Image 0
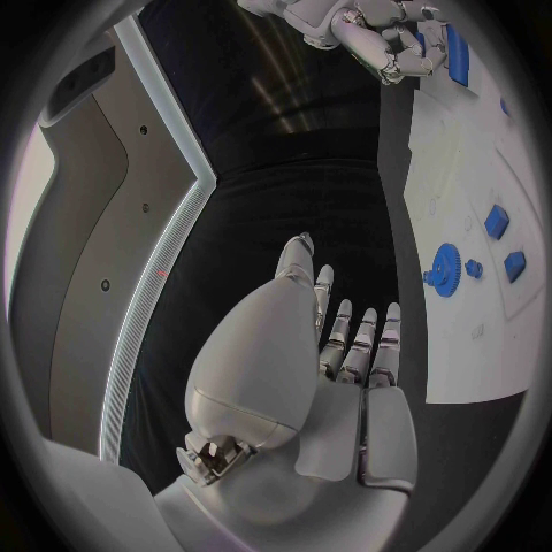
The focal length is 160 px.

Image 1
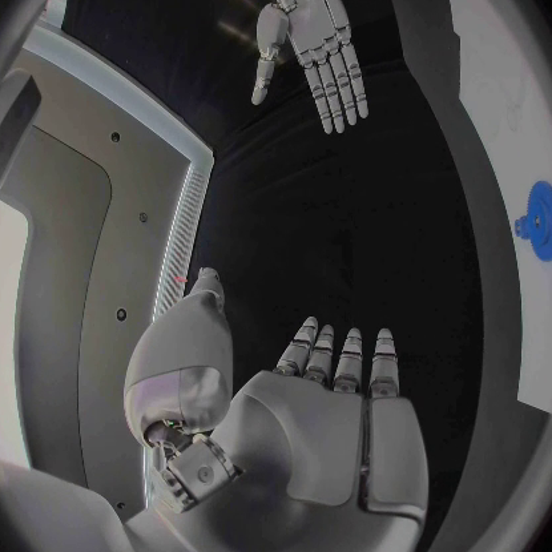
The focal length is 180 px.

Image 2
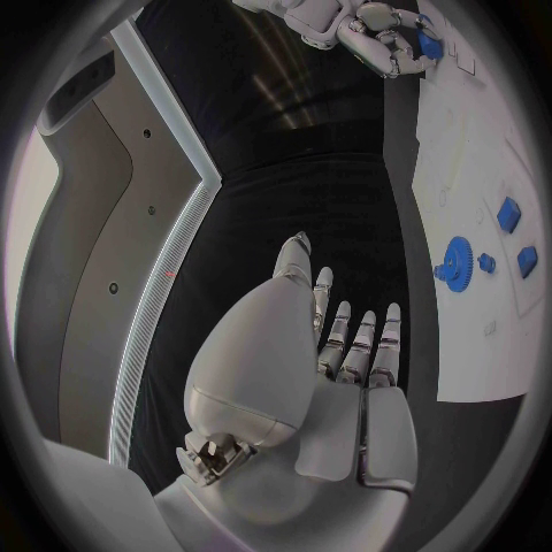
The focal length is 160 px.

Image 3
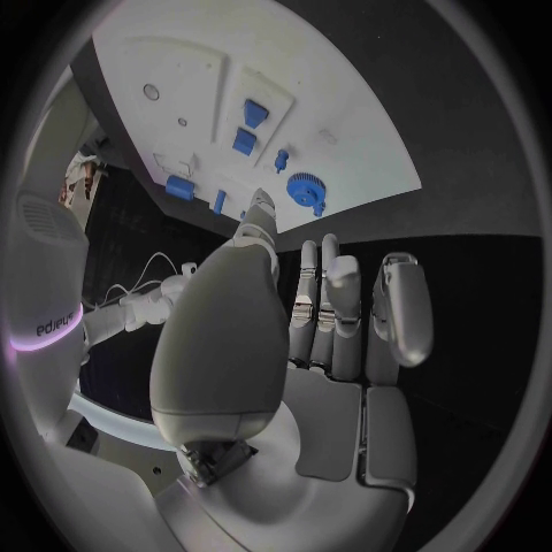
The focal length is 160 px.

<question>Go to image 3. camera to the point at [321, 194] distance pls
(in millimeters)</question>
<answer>201 millimetres</answer>
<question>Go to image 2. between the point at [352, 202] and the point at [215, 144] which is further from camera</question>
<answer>The point at [215, 144]</answer>
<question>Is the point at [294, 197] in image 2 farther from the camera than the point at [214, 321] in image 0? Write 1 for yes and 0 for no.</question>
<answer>1</answer>
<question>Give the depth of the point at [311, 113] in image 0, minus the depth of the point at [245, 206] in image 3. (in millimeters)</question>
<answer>495 millimetres</answer>
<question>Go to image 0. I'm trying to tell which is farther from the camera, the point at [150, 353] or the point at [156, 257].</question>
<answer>The point at [156, 257]</answer>
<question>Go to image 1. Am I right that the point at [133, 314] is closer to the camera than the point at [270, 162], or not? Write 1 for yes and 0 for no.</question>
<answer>0</answer>
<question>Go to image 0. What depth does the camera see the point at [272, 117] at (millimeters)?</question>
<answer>910 millimetres</answer>
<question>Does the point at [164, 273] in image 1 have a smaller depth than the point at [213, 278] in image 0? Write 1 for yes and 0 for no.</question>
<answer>0</answer>
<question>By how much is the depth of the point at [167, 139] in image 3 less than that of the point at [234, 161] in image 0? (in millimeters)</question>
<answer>1126 millimetres</answer>
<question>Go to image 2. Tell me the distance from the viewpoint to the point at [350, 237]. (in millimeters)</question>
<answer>657 millimetres</answer>
